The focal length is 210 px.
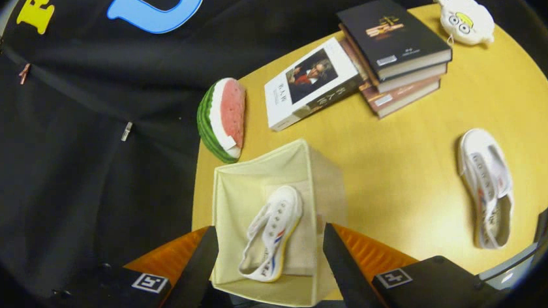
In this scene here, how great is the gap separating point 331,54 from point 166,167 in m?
0.95

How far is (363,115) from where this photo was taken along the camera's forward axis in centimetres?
44.5

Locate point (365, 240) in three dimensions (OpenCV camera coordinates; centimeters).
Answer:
(5.9, 6.4, 11.8)

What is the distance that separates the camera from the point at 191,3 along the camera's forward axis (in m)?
0.49

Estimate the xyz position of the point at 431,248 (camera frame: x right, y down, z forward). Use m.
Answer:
(0.288, 0.203, 0.273)

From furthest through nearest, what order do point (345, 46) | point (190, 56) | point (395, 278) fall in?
point (190, 56), point (345, 46), point (395, 278)

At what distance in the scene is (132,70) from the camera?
68.5 centimetres

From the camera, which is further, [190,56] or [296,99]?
[190,56]

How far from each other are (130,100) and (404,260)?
1103mm

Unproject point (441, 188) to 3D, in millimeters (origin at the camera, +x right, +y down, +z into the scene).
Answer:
(307, 76, 301)

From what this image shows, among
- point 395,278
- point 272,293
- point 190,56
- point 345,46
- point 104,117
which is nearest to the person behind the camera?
point 395,278

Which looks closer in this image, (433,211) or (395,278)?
(395,278)

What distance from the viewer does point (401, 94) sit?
361 mm

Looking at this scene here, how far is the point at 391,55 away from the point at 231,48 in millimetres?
606

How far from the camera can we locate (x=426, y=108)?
359 mm

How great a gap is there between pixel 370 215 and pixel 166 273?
15.09 inches

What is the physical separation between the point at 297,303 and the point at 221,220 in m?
0.23

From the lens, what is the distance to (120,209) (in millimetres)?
749

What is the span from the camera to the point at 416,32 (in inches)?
11.30

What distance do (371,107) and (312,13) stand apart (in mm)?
472

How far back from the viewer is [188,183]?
105.7 centimetres

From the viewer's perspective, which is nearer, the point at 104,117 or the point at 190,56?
the point at 190,56

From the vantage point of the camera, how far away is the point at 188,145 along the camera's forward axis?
1.09m
